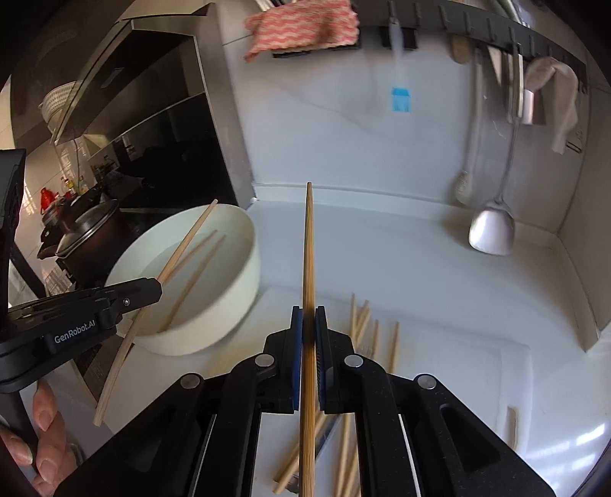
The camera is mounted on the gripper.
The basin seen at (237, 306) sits 28 cm from the camera.
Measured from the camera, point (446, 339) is 24 cm away.
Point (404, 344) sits 25 cm from the camera.
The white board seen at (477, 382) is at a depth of 19 cm.
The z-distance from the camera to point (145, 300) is 14 cm.
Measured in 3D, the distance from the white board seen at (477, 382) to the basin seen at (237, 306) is 31 cm.
